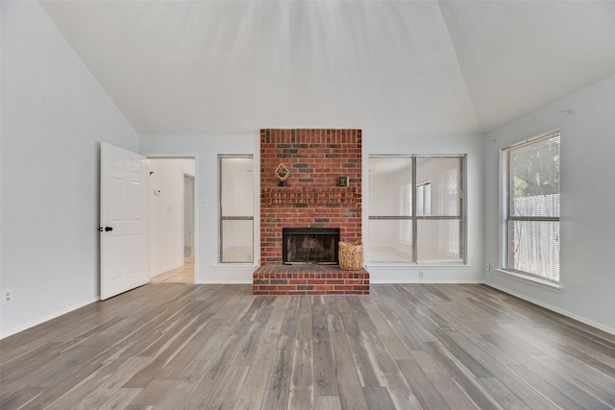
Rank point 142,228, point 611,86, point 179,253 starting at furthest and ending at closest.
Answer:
point 179,253 → point 142,228 → point 611,86

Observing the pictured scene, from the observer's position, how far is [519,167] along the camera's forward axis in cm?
376

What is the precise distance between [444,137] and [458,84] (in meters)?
0.94

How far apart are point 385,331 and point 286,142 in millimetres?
3034

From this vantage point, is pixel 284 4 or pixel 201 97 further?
pixel 201 97

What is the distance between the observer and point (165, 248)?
5.18m

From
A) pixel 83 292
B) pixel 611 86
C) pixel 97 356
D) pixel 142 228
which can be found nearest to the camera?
pixel 97 356

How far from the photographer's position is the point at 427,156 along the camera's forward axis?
4.48 m

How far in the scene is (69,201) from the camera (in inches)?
125

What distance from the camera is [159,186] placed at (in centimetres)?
494

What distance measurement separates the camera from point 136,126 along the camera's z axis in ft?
14.0

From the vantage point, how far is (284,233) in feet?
14.2

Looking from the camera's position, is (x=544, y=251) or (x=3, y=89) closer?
(x=3, y=89)

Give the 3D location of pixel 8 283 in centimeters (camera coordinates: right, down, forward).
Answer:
(-282, 74, 251)

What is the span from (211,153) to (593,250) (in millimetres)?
4989

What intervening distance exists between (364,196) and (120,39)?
151 inches

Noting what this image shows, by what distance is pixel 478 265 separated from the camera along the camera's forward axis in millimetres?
4371

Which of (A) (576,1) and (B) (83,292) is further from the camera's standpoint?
(B) (83,292)

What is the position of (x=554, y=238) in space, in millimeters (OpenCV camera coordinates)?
(2976, 405, 3203)

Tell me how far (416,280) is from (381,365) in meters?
2.65

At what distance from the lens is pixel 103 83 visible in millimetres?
3592

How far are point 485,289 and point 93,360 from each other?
15.6 feet

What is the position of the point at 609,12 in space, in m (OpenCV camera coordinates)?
(2.48, -1.59, 2.19)
